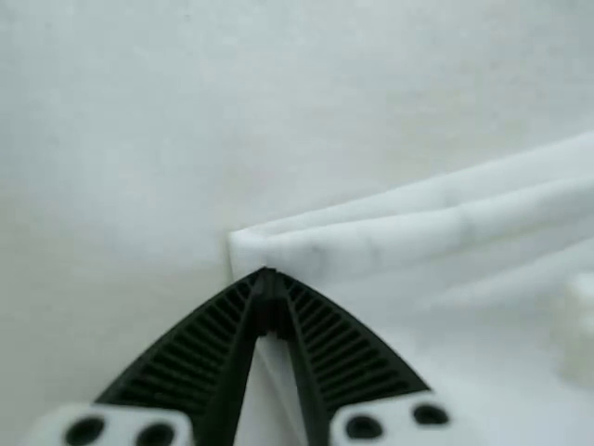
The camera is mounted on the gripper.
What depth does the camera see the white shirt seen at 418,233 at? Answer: 131 mm
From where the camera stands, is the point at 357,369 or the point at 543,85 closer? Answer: the point at 357,369
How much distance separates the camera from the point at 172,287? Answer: 128 mm
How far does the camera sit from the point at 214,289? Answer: 128 mm
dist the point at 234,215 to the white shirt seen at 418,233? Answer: 57 mm
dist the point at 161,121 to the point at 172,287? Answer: 50 mm
